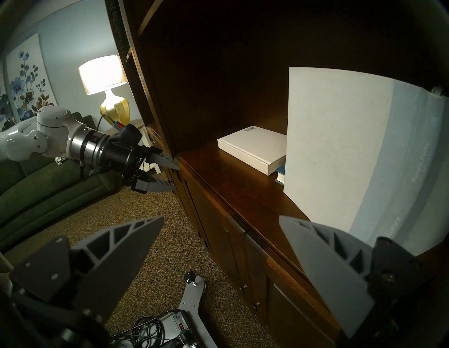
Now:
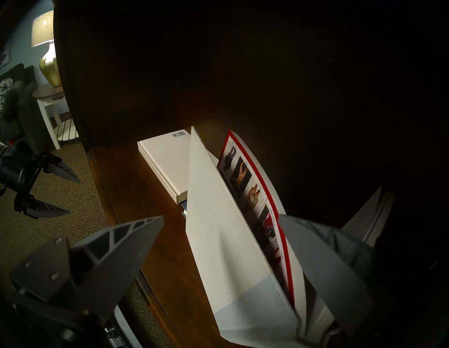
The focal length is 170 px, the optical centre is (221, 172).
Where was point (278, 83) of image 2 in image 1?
[335, 44]
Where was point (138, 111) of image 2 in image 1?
[211, 118]
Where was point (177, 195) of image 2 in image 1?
[268, 165]
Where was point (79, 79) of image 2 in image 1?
[164, 93]
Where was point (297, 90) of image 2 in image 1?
[352, 44]
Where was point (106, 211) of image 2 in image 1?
[205, 191]
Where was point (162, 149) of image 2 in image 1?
[240, 139]
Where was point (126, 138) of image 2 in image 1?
[203, 143]
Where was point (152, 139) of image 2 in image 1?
[229, 136]
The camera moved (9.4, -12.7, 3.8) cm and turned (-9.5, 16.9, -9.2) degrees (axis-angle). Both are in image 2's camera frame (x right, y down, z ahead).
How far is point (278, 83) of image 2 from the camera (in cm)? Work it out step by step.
Same point in image 1: (335, 44)
Lens distortion: too large to triangulate
Estimated depth ≈ 25.8 cm
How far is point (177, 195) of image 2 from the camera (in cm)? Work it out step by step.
Same point in image 1: (268, 165)
Lens distortion: small
With the camera's turn undone = (268, 165) rotated by (9.5, -16.9, 9.2) degrees = (220, 141)
Parallax in y = 141 − 195 = -54 px
Pixels from centre = 141 − 172 = -31 px
Depth = (focal length × move down − pixels from centre × move ahead) ÷ parallax = (170 × (-12.7) − (-31) × 3.8) ÷ (-54) = (-2159 − (-117.8)) ÷ (-54) = -2041.2 ÷ (-54) = 37.8 cm
